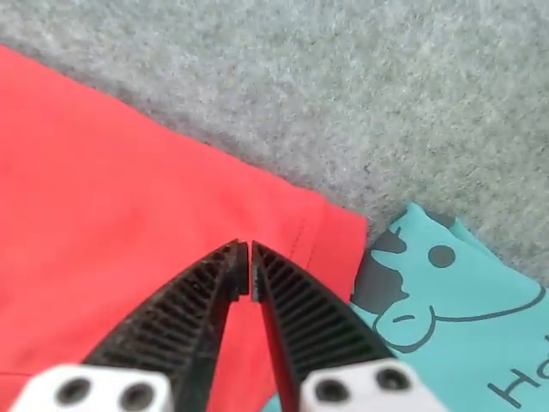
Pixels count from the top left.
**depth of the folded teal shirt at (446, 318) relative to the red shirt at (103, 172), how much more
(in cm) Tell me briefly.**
Roughly 2.2 centimetres.

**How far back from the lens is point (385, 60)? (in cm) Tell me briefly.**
Approximately 14.8 centimetres.

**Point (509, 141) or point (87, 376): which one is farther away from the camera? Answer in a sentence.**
Point (509, 141), it's more distant.

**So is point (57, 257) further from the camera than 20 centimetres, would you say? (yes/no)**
no

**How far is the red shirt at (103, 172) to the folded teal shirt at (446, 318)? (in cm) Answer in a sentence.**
I get 15.0 centimetres.

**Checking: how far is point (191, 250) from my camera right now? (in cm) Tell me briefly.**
14.9 centimetres, roughly.

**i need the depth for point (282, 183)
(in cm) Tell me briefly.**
Maybe 15.1 centimetres.

